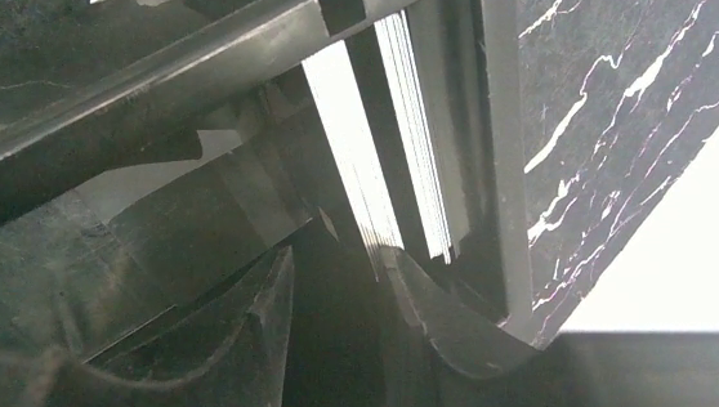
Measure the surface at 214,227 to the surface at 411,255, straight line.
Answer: Roughly 7.8cm.
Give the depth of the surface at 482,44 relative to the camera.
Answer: Roughly 10.1cm.
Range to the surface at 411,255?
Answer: Roughly 13.6cm.
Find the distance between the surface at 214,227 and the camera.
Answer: Roughly 18.5cm.
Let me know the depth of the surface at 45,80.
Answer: Roughly 13.3cm.
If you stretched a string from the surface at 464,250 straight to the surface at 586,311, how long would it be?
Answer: Roughly 28.7cm.
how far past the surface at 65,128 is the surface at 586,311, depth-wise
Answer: Roughly 32.5cm.
